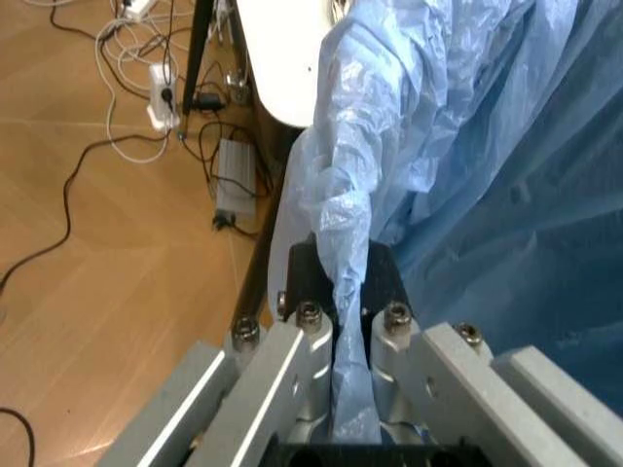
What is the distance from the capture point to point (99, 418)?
740mm

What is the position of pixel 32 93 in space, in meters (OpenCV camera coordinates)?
(-0.936, -0.354, 1.047)

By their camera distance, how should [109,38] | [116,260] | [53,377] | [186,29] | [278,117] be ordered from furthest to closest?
[186,29] → [109,38] → [116,260] → [53,377] → [278,117]

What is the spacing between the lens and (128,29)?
133.3cm

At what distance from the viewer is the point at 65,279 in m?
0.841

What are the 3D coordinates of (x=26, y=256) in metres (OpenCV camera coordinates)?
(-0.761, 0.044, 0.833)

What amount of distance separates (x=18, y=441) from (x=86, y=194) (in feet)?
1.703

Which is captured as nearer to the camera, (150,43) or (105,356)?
(105,356)

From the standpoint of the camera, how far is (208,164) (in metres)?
1.174

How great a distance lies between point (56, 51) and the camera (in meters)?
1.157

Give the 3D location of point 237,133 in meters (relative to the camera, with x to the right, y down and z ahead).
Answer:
(-0.304, -0.310, 1.292)

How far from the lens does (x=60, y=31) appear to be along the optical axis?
1.204 meters

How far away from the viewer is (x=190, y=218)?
1.051m

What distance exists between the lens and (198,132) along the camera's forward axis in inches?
48.03

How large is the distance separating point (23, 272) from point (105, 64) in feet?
2.278

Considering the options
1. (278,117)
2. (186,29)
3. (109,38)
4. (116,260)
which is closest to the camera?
(278,117)

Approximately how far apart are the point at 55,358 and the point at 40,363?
3.0cm

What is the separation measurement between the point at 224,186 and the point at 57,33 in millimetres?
808

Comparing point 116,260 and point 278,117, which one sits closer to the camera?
point 278,117

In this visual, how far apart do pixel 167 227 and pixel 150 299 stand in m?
0.193

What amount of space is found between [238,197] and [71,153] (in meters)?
0.537

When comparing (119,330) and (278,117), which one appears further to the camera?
(119,330)

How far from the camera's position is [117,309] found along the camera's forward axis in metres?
0.855
